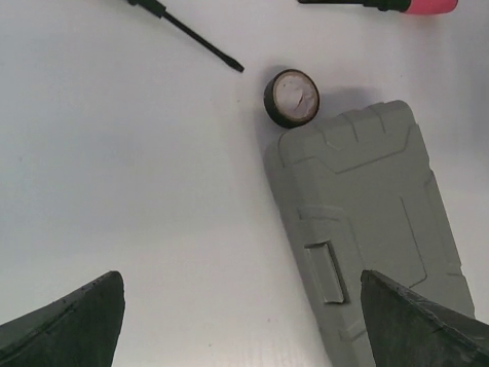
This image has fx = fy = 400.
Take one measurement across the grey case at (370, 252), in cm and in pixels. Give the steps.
True span ≈ 12.2 cm
Opposite edges: (301, 276), (449, 227)
Span in pixels = √((449 - 301)² + (276 - 227)²) = 156 px
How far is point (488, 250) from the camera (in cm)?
38.7
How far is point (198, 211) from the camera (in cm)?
27.6
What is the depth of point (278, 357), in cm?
29.3
